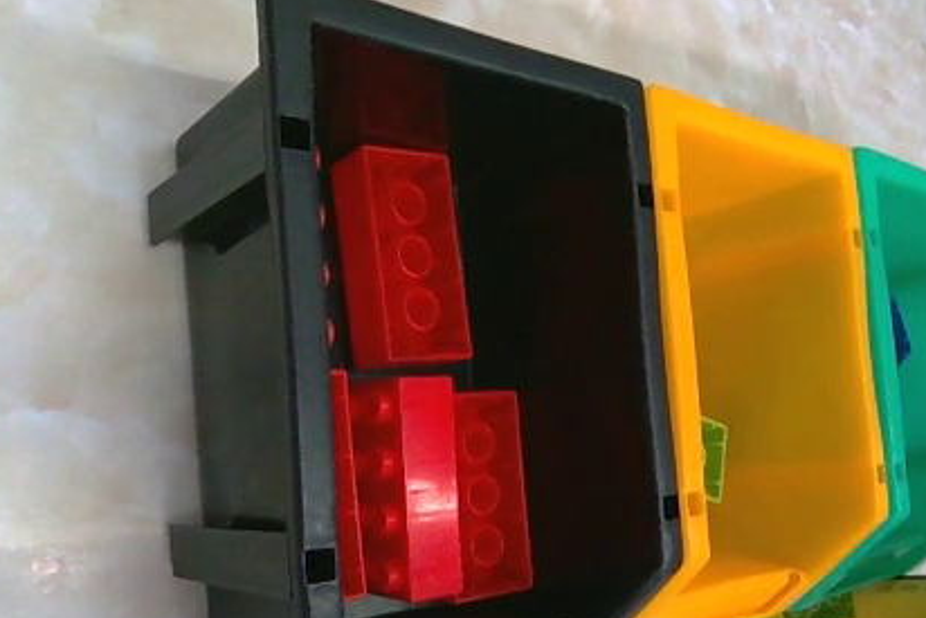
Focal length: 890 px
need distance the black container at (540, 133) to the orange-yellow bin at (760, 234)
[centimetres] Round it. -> ~13 cm.
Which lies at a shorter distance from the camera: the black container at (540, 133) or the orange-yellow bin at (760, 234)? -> The black container.
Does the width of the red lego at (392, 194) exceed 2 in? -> No.
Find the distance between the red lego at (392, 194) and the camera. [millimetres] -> ~242 mm.
